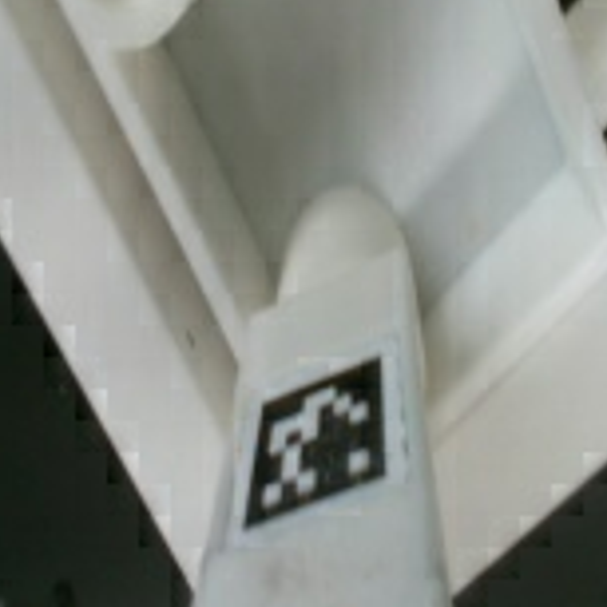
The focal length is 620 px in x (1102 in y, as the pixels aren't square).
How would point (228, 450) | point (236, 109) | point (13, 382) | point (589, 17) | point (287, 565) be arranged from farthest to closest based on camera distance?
1. point (13, 382)
2. point (236, 109)
3. point (589, 17)
4. point (228, 450)
5. point (287, 565)

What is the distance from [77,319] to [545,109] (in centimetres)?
10.2

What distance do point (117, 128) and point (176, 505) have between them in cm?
4.7

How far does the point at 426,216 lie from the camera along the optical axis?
0.145 m

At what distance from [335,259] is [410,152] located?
0.079ft

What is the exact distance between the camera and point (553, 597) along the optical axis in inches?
6.62

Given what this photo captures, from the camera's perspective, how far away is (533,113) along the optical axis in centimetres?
13.8

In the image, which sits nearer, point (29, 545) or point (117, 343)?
point (117, 343)

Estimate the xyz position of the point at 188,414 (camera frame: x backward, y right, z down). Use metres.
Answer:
(-0.130, -0.024, 0.013)

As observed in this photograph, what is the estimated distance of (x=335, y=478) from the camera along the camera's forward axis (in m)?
0.083

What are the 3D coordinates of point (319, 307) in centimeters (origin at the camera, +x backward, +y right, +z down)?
(-11.3, 0.3, 0.0)

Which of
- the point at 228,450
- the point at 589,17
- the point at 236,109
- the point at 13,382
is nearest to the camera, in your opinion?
the point at 228,450

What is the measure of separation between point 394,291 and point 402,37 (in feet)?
0.141

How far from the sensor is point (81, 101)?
125 mm

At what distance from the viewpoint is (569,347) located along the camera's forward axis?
121 mm

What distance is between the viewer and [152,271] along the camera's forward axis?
0.419 feet

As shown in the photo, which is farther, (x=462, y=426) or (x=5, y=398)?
(x=5, y=398)

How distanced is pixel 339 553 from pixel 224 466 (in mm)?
26

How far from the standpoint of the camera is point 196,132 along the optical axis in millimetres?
140

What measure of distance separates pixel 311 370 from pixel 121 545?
95mm

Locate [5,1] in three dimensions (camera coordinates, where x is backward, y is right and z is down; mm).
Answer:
(-116, -54, -31)

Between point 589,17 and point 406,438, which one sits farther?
point 589,17

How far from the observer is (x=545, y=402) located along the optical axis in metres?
0.124
